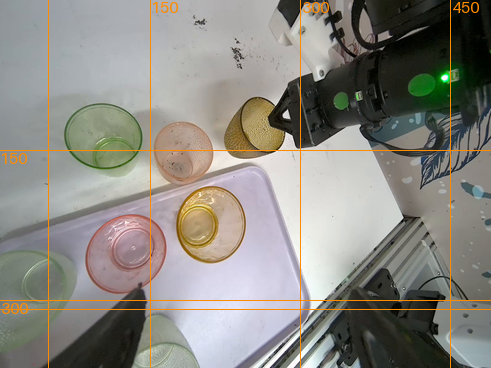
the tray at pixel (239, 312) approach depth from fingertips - 141 millimeters
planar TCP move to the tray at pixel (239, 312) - left 8 millimeters, down 231 millimeters
